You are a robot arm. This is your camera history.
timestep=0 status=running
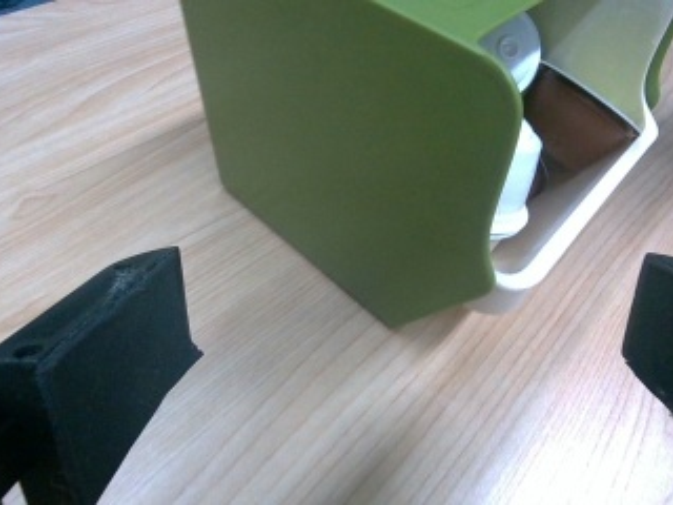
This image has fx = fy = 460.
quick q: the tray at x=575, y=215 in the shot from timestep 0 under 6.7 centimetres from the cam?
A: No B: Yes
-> A
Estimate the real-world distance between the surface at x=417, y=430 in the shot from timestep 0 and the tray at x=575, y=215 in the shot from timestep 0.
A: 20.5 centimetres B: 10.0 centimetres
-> B
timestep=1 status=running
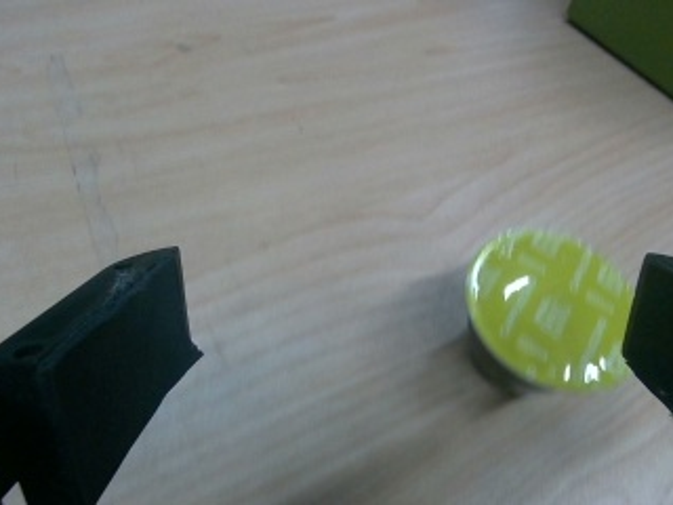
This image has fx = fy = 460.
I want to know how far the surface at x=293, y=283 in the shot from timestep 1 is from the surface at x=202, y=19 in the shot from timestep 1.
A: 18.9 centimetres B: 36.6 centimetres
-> A
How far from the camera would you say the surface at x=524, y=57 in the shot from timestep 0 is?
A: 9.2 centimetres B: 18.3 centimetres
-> B
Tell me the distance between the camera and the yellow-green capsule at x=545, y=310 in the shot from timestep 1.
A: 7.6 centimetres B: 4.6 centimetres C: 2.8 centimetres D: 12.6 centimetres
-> D
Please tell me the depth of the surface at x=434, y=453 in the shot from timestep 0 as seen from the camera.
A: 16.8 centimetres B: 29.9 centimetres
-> A
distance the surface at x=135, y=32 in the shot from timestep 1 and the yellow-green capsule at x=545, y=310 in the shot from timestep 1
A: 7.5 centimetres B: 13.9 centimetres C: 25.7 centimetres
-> C
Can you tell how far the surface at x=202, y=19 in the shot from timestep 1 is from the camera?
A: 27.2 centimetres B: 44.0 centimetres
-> A
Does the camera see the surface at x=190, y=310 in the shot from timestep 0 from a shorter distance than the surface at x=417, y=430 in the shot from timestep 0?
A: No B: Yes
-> A
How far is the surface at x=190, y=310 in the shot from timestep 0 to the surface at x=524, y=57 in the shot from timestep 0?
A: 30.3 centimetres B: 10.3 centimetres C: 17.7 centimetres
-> C
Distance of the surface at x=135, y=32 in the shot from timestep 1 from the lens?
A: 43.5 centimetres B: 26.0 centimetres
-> B
